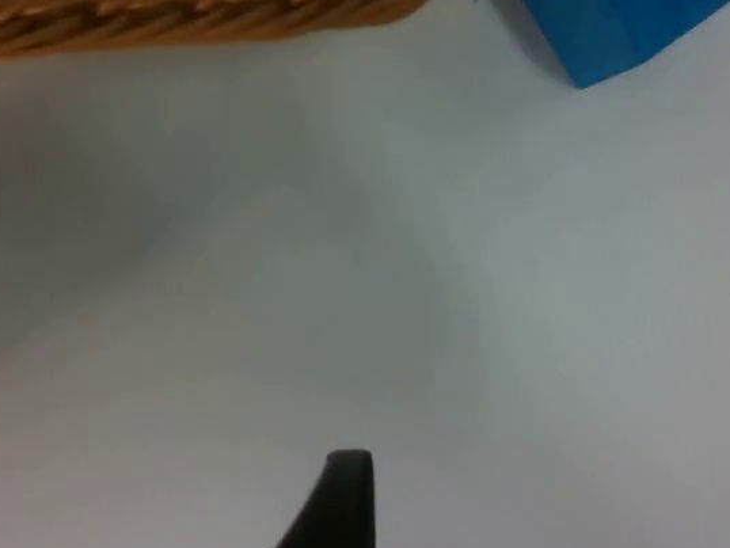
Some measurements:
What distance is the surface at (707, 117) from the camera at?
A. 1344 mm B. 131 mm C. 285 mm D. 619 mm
C
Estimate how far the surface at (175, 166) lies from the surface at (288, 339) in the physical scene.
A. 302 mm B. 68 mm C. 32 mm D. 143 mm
B
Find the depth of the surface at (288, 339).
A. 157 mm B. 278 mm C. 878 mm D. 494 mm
B
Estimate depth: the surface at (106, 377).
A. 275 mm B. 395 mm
A
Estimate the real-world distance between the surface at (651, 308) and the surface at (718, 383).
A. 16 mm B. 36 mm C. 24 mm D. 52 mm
B
